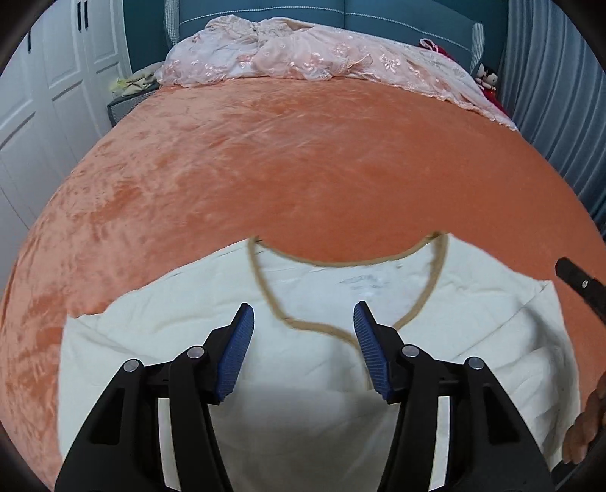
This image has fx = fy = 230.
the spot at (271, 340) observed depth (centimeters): 14.4
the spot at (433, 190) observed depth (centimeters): 28.2
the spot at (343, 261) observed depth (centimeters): 20.6
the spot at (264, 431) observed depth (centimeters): 10.7
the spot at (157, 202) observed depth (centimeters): 24.9
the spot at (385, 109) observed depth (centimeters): 48.2
